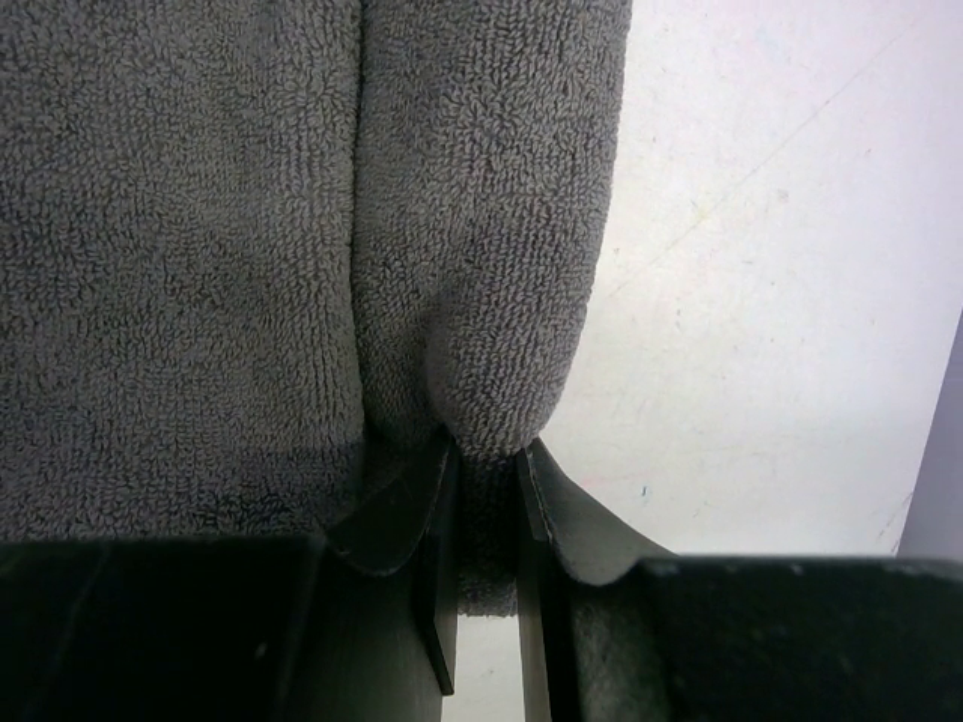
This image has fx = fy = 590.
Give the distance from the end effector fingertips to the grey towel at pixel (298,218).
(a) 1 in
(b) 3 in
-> b
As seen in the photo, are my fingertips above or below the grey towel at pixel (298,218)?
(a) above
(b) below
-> b
